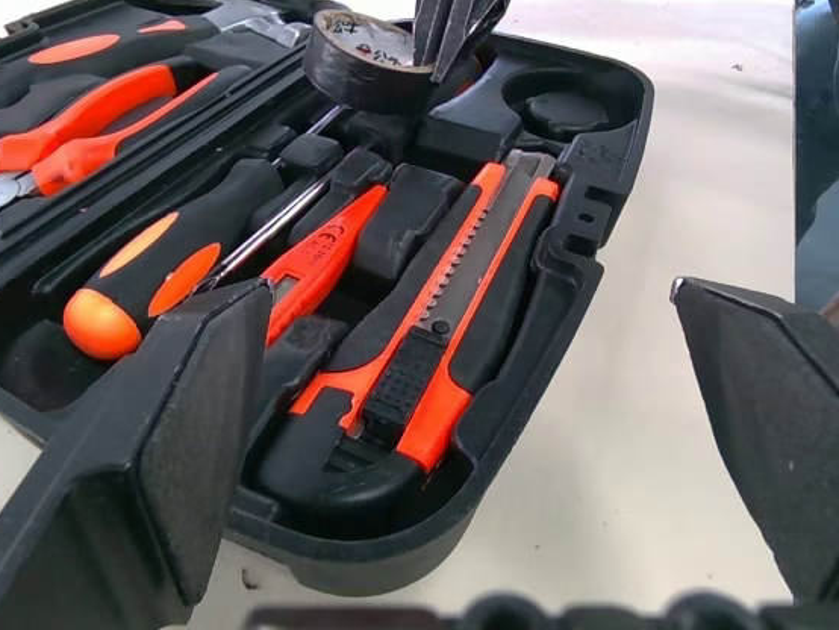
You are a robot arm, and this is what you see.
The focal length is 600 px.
Jaw opening for the screwdriver at (170, 258)?
=> ~0.9 inches.
Please estimate the real-world length of the screwdriver at (170, 258), taking its longest visible dimension.
=> ~3.3 inches.
In this picture, how far from the camera is the screwdriver at (170, 258)?
=> ~6.8 inches.
